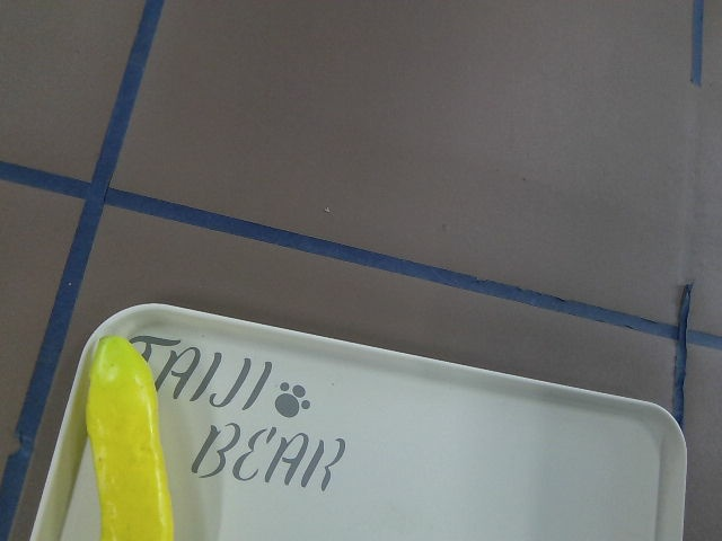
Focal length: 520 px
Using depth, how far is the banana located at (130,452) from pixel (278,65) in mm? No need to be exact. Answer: The distance is about 238mm.
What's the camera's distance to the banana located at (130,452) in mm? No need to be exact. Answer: Close to 244mm.
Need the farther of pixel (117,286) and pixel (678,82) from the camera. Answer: I'd go with pixel (678,82).
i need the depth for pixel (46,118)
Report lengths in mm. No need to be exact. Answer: The depth is 290mm.
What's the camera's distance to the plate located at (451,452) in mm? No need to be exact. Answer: It's 320mm away.
